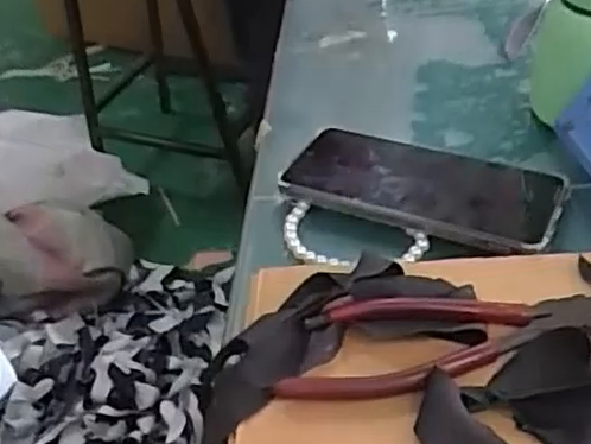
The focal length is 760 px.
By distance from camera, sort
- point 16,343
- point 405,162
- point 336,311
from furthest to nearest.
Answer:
point 16,343 → point 405,162 → point 336,311

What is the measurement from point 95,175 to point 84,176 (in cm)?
2.3

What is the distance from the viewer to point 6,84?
2.349 m

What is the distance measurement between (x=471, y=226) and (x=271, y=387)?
6.09 inches

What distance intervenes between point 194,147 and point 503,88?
1280 mm

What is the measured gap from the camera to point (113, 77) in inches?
99.37

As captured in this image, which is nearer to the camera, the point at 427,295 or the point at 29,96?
the point at 427,295

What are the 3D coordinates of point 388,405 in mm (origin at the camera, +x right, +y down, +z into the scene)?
(42, 83, 346)

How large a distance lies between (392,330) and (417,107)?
242 millimetres

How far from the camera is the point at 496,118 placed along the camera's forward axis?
1.782ft

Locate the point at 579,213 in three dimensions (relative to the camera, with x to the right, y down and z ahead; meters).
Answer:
(0.178, -0.006, 0.472)

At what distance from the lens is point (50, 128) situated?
1.977 meters

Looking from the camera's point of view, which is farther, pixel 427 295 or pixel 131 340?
pixel 131 340

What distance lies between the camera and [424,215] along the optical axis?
1.416ft

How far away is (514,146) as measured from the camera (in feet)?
1.673

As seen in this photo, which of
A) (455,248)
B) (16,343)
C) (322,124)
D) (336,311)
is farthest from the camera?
(16,343)

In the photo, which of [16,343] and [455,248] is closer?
[455,248]

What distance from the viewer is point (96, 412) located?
1.149 metres

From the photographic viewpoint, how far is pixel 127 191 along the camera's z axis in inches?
66.68

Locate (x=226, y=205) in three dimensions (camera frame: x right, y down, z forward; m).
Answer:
(-0.169, -0.039, 1.863)

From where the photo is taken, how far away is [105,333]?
135.5 centimetres

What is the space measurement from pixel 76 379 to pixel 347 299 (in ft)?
3.073

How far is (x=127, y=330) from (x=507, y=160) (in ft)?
3.346
